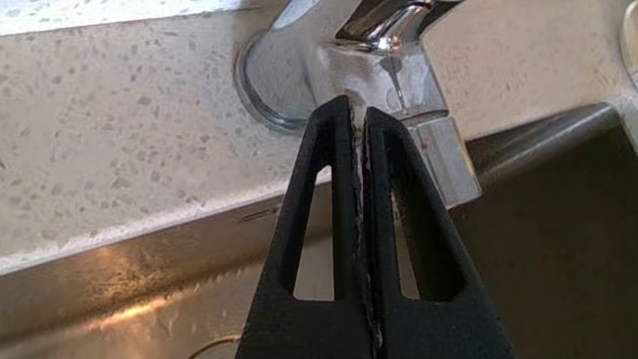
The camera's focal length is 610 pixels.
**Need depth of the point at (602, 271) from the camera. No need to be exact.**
Roughly 48 centimetres

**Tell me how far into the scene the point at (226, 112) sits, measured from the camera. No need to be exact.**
Roughly 27 centimetres

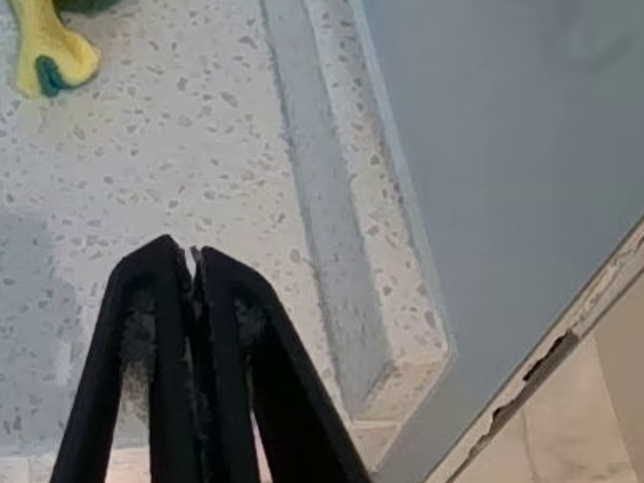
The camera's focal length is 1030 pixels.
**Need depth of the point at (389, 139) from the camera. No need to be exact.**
Roughly 29 centimetres

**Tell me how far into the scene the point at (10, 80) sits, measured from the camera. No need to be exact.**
Roughly 33 centimetres

